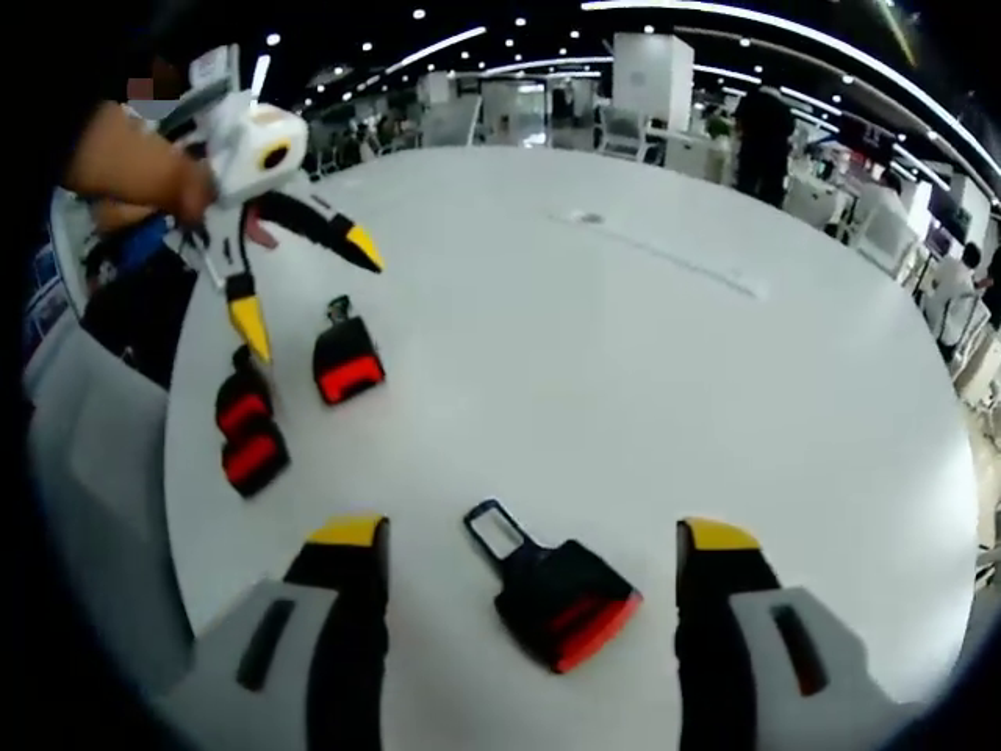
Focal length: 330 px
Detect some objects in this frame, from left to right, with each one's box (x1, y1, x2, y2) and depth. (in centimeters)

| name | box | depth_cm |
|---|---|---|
| white chair | [307, 144, 339, 181] | 398.1 |
| black seat belt buckle | [313, 296, 386, 405] | 20.4 |
| black seat belt buckle | [463, 499, 643, 673] | 10.6 |
| white chair | [597, 106, 652, 163] | 244.6 |

